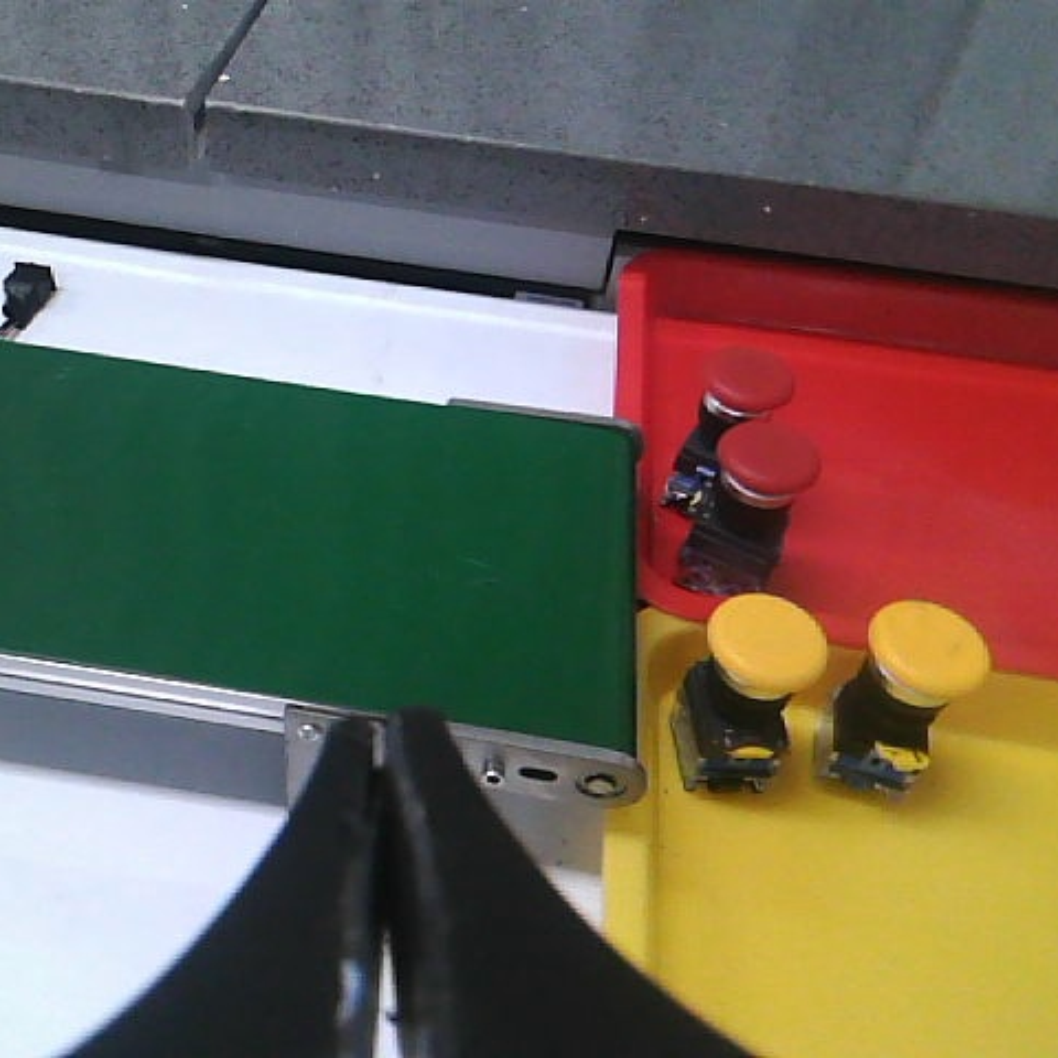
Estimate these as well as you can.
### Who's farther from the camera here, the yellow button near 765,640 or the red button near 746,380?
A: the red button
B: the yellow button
A

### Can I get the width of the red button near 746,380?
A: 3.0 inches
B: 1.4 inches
B

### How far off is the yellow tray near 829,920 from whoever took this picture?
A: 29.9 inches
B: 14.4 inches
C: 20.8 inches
B

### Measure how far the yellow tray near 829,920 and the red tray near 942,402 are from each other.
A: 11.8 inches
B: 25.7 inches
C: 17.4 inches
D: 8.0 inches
A

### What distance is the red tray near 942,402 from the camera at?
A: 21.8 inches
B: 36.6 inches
A

